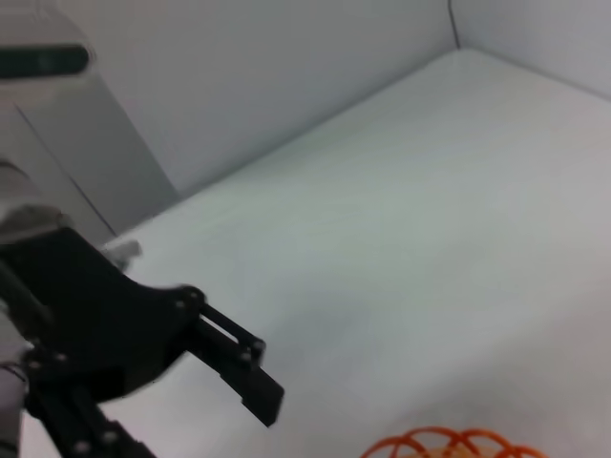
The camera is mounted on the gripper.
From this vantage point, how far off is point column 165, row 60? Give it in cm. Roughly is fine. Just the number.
69
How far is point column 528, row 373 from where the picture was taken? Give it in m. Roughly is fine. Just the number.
0.38
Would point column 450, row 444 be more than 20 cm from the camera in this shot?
Yes
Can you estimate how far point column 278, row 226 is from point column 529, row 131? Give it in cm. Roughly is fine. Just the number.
28
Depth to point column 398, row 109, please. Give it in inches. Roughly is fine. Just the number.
29
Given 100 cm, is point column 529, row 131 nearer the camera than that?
Yes
